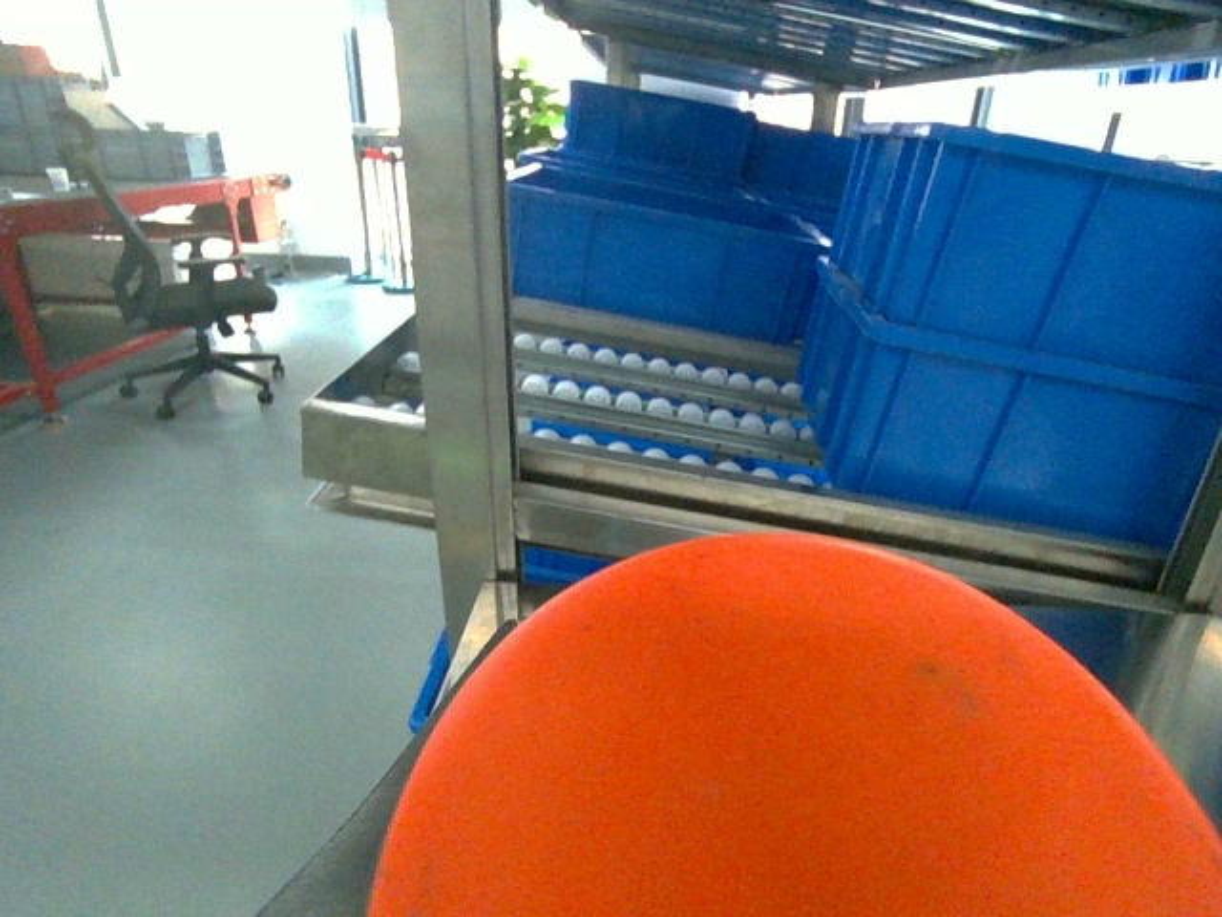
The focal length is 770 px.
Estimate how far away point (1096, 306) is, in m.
0.632
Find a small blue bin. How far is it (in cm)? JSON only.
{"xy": [974, 234], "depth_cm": 62.2}
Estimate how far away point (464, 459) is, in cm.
60.4
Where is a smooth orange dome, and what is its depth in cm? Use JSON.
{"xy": [745, 725], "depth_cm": 6.8}
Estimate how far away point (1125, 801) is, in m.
0.065
